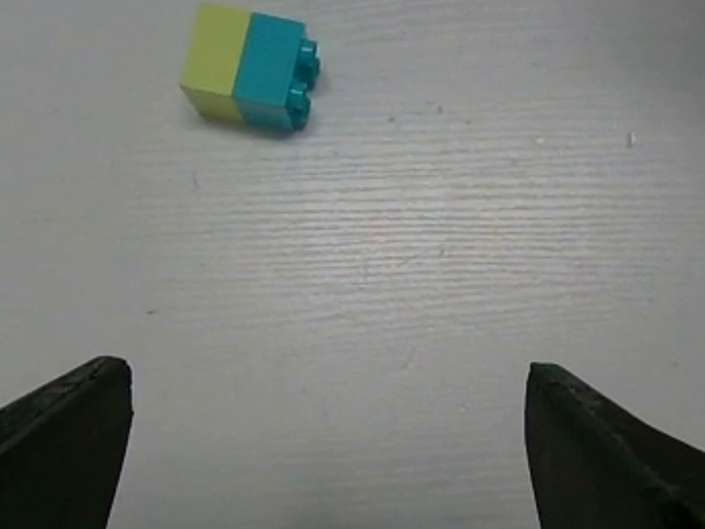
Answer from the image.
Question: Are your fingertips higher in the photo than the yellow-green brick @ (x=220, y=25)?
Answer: no

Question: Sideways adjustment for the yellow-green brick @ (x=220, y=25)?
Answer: left: 1.7in

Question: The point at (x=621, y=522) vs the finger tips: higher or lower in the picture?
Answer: lower

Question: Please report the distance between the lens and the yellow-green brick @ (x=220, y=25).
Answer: approximately 11.1in

